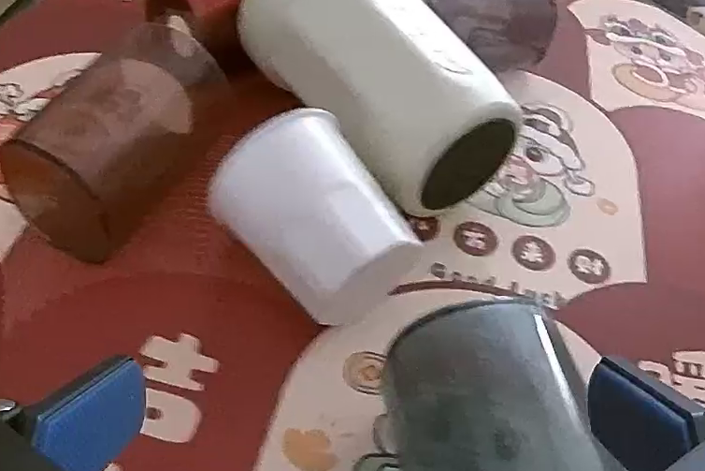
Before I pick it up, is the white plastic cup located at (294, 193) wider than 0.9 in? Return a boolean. True
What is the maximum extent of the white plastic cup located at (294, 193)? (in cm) Around 8.1 cm, longest side.
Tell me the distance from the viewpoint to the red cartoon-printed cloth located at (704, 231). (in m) About 0.345 m.
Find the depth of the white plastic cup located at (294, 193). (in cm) Looks like 25.6 cm.
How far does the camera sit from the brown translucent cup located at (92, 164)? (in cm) Depth: 25.2 cm.
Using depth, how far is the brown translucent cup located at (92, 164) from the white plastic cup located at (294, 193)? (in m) 0.079 m or so.
